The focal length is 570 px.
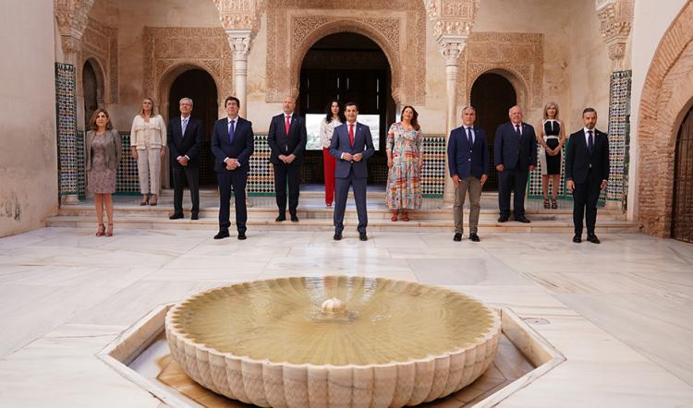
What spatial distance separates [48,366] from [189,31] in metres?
7.75

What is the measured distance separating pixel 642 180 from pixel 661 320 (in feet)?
13.2

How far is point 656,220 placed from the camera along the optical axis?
20.4ft

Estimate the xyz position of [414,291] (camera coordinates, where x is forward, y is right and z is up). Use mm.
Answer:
(2824, 336, -433)

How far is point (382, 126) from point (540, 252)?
318 inches

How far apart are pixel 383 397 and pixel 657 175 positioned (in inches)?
218

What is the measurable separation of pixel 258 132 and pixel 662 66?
5529 mm

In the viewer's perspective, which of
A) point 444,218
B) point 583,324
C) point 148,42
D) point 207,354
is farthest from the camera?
point 148,42

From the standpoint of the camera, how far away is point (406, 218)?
6.64 meters

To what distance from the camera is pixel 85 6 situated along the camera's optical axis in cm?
712

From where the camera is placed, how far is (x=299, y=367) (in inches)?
70.8

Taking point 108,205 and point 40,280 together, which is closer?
point 40,280

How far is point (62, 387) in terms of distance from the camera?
198 centimetres

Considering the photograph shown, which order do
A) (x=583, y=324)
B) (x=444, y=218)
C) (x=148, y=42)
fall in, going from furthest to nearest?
(x=148, y=42)
(x=444, y=218)
(x=583, y=324)

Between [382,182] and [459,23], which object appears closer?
[459,23]

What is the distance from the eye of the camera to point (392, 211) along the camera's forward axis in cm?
671

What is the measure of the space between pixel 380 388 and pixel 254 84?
7.71 m

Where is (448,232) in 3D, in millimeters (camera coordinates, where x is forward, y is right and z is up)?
(6336, 1135, -313)

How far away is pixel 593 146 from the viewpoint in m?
5.37

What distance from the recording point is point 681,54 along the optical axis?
571 centimetres

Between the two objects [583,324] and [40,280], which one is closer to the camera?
[583,324]

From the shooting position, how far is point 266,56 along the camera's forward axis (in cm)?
898

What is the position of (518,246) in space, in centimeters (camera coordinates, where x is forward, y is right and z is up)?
(534, 161, -40)
